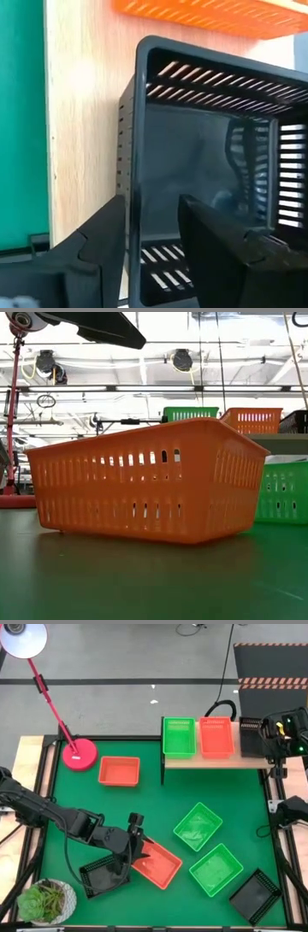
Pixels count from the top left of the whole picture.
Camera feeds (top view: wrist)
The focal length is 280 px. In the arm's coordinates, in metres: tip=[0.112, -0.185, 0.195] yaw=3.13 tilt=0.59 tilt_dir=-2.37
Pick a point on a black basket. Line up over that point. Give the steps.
Black basket: at (236, 148)
Where the gripper would land: (53, 184)
Offset right in the picture ≈ 0.092 m
Offset up in the picture ≈ 0.029 m
Picture right, in the arm's axes = (cos(yaw), sin(yaw)) = (cos(3.13), sin(3.13)) = (-1.000, 0.012)
Picture up, in the arm's axes = (-sin(yaw), cos(yaw)) = (-0.012, -1.000)
Move = offset right × picture right + offset up × picture up = 0.092 × (-1.000, 0.012) + 0.029 × (-0.012, -1.000) = (-0.092, -0.028) m
Goal = tip + move = (0.112, -0.185) + (-0.092, -0.028) = (0.020, -0.213) m
Length of the move = √((-0.092)² + (-0.028)²) = 0.096 m
Lined up already (within 0.02 m)? 0.096 ≥ 0.02, so no
